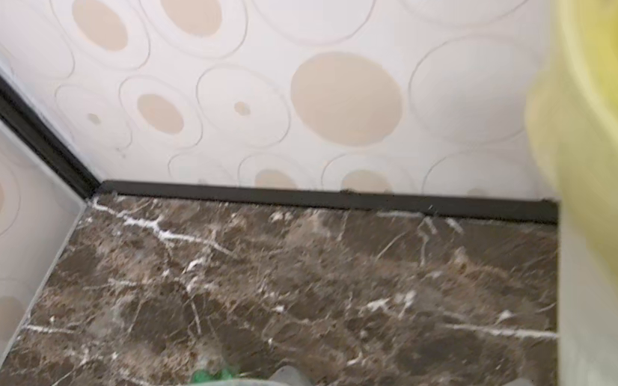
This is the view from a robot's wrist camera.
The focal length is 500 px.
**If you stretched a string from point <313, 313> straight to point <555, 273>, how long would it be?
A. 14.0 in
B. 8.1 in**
B. 8.1 in

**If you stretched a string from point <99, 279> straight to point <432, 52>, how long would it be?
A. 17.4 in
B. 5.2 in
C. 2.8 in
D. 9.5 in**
A. 17.4 in

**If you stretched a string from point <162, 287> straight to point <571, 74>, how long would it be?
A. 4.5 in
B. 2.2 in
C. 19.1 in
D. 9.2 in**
C. 19.1 in

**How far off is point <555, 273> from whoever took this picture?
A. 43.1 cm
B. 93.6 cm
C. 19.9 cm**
A. 43.1 cm

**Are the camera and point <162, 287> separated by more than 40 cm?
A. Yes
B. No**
A. Yes

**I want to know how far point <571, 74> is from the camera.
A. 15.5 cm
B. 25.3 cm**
A. 15.5 cm

